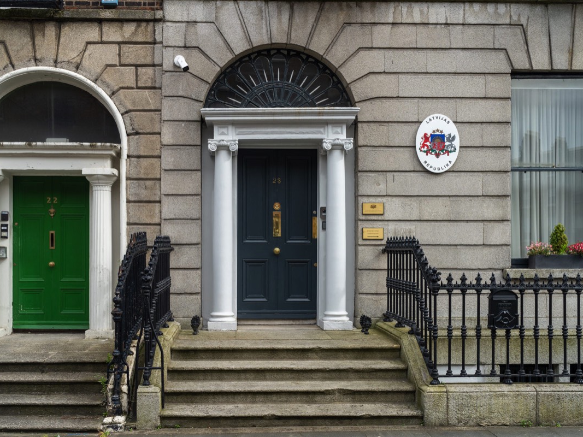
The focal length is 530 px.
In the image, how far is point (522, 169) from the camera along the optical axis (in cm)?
821

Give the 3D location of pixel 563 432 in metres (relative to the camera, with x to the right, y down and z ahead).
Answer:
(2.91, 2.29, 5.68)

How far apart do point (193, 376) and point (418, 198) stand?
4.12 m

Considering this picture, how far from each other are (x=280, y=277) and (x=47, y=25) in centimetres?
511

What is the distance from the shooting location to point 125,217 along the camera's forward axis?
775 cm

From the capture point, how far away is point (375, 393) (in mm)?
6053

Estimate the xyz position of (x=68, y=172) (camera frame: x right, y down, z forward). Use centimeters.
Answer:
(-329, -68, 774)

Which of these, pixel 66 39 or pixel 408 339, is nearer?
pixel 408 339

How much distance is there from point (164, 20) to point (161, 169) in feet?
7.27

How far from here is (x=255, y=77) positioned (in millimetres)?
8089

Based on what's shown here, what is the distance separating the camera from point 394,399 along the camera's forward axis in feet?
19.9

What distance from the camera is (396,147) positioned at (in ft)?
26.0

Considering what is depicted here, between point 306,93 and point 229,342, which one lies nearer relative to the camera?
point 229,342

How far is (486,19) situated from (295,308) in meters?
5.24

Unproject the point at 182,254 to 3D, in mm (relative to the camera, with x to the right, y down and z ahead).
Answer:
(-1608, 537, 7793)

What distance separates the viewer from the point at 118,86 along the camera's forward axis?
25.7 feet

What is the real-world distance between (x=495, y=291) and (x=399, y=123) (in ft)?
9.82

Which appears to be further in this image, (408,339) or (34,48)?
(34,48)

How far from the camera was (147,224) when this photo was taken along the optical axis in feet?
25.6

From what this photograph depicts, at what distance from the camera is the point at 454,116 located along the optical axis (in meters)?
7.96

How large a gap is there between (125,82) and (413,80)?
431 cm
